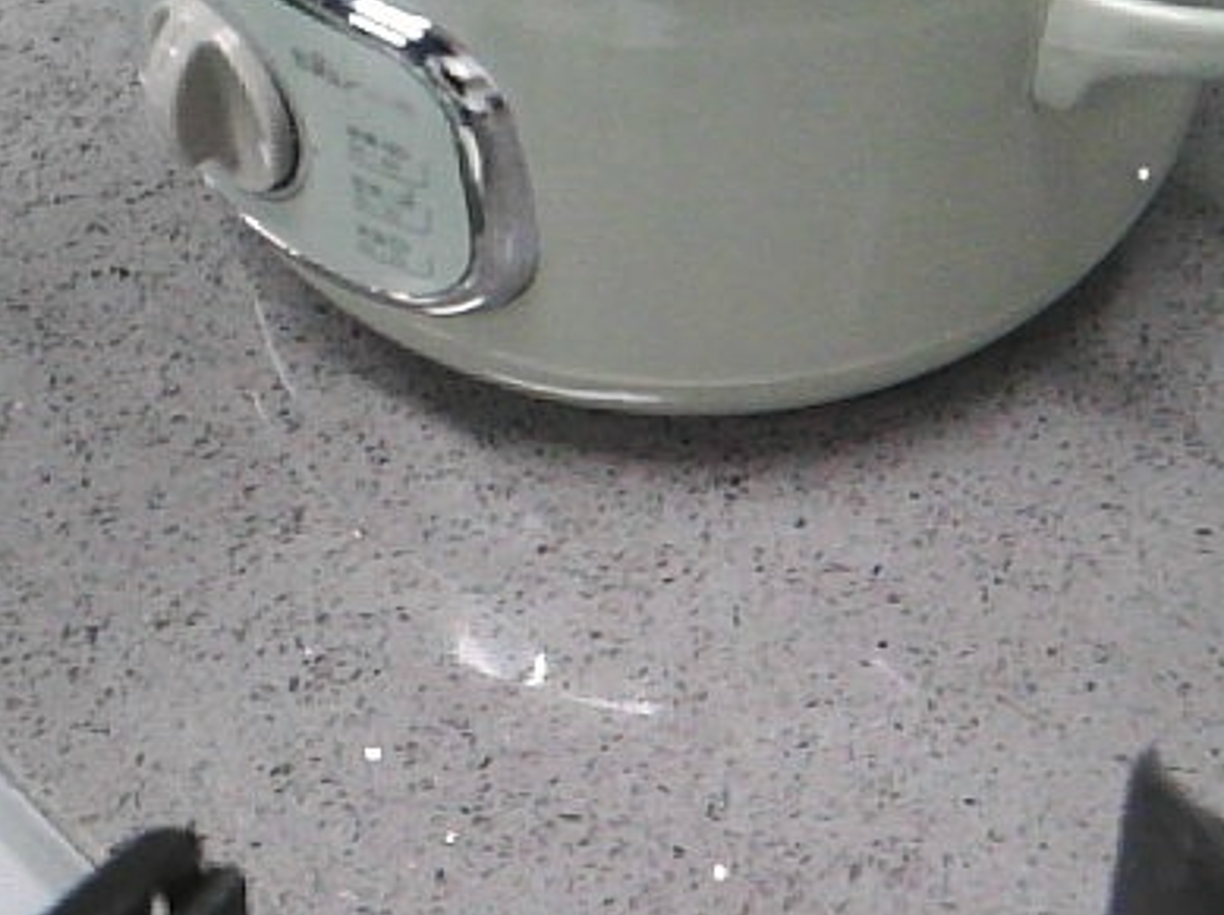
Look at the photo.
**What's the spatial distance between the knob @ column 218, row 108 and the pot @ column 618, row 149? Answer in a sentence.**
I'd say 7.9 cm.

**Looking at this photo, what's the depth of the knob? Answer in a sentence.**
I'd estimate 29.0 cm.

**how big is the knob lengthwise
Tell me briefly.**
Around 3.9 cm, longest side.

